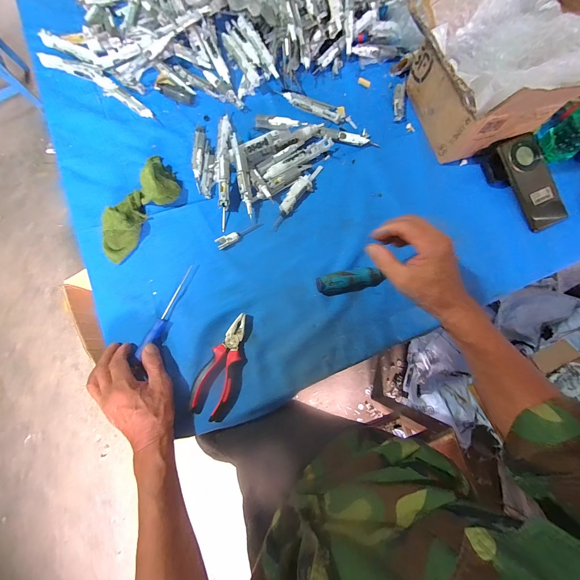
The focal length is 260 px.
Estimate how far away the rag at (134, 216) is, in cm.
44.5
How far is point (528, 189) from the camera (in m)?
0.454
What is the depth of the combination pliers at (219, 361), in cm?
40.2
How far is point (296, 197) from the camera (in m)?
0.460
